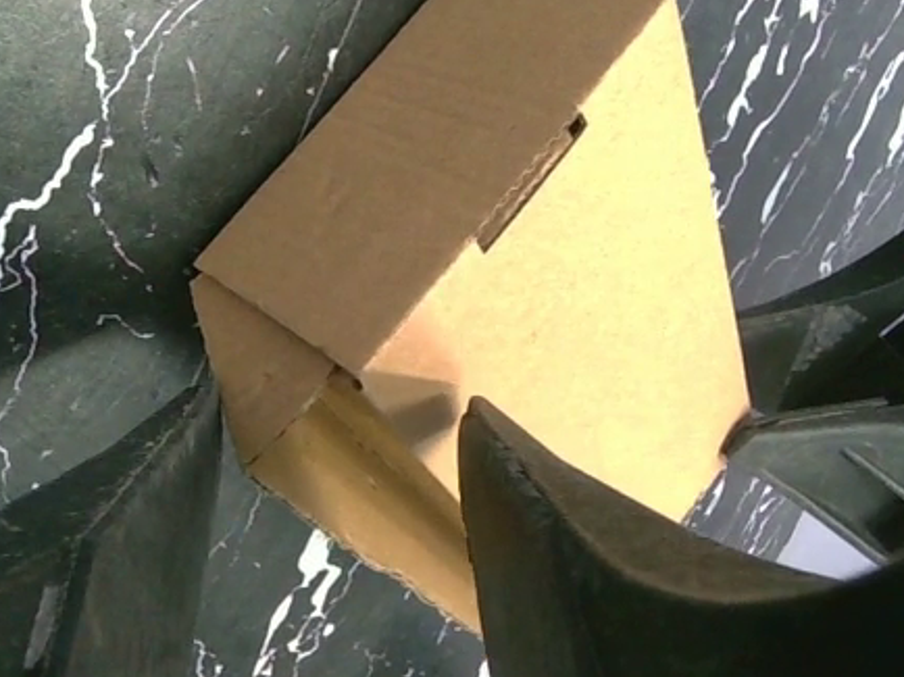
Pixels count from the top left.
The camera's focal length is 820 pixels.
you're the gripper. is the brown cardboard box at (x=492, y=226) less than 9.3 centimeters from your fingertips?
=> Yep
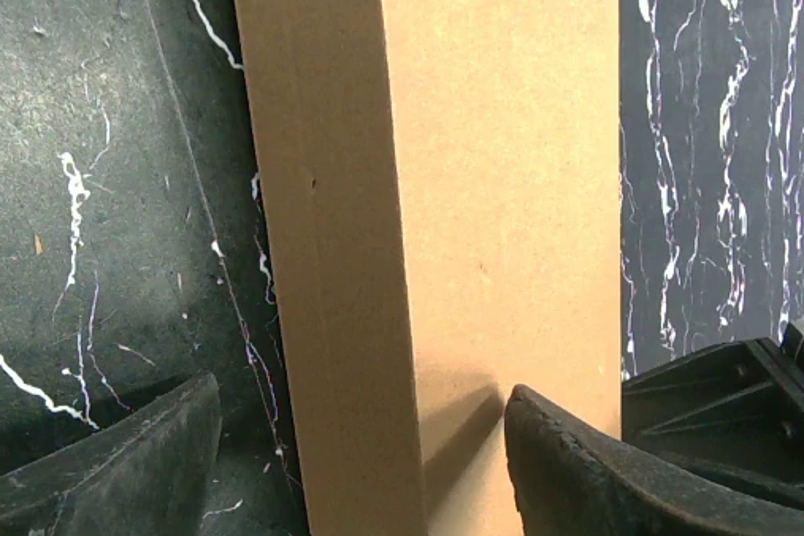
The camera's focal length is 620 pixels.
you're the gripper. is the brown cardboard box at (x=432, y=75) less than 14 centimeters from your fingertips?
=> Yep
